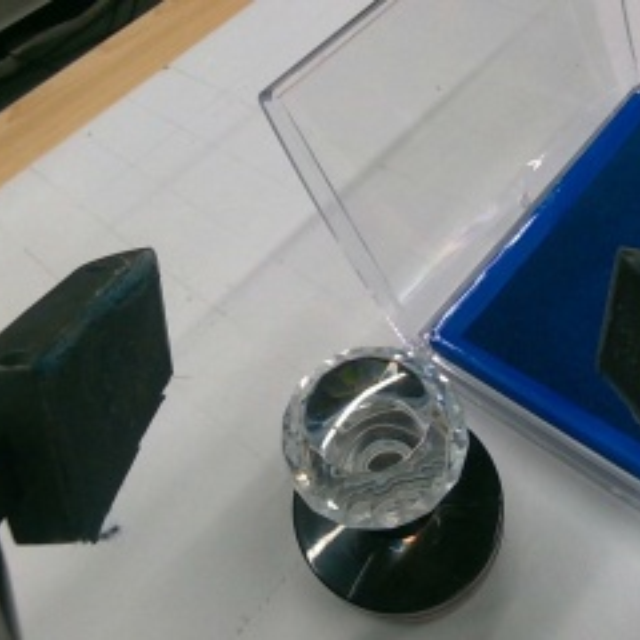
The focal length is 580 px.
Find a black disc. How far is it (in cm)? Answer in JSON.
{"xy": [406, 569], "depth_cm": 13.4}
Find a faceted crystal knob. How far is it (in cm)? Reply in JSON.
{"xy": [377, 433], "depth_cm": 10.5}
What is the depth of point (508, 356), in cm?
16.7
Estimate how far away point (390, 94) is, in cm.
15.4
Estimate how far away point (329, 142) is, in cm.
14.3
